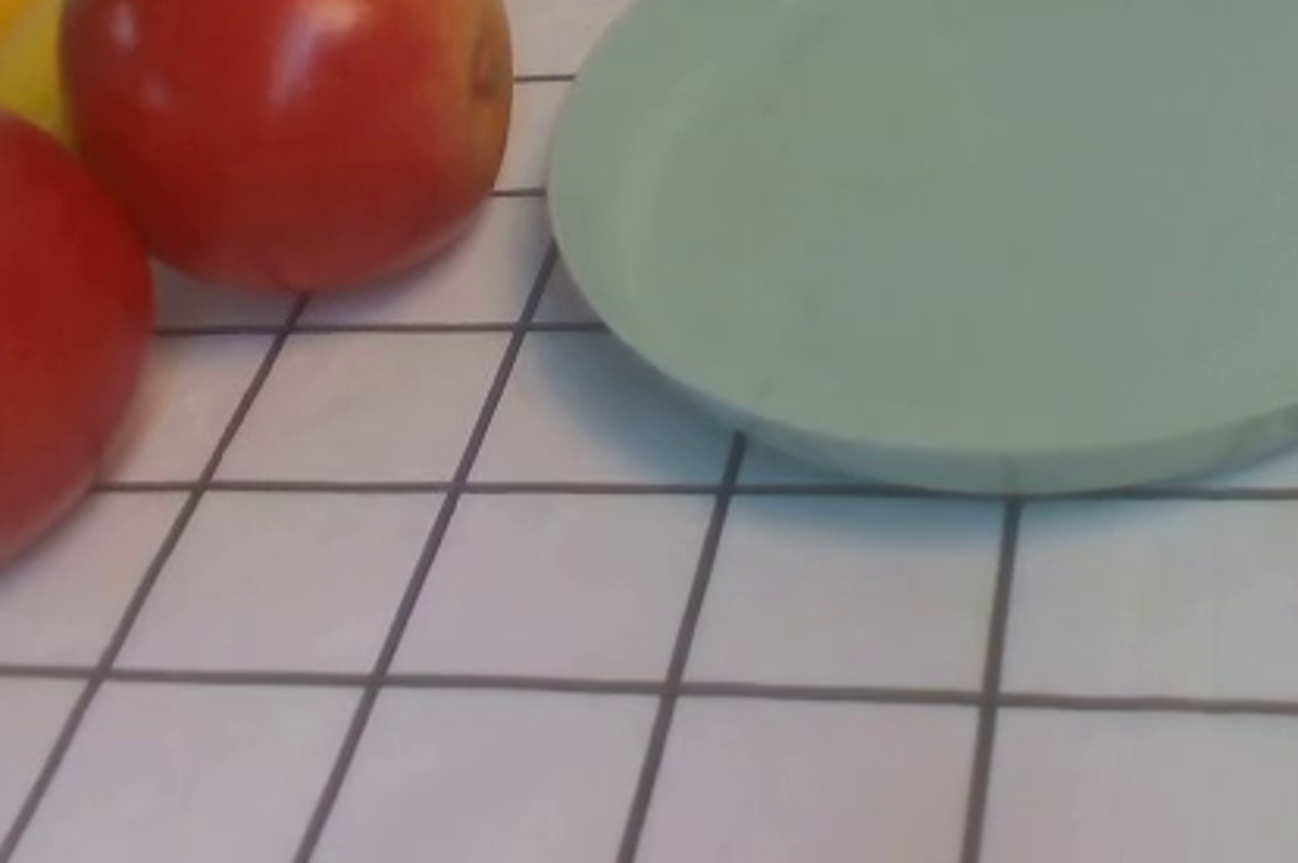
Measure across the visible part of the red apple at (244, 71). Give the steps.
Real size ≈ 7.9 cm
Edges: (64, 71), (511, 71)
Size in the image = 511 − 64 = 447 px
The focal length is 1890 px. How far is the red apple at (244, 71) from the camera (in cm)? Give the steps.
Depth = focal length × real size ÷ size in the image = 1890 × 7.9 ÷ 447 = 33.4 cm
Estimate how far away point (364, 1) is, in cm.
33.1
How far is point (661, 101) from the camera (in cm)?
38.9
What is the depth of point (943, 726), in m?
0.277
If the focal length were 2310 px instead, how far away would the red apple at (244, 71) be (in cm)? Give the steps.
Depth = focal length × real size ÷ size in the image = 2310 × 7.9 ÷ 447 = 40.8 cm
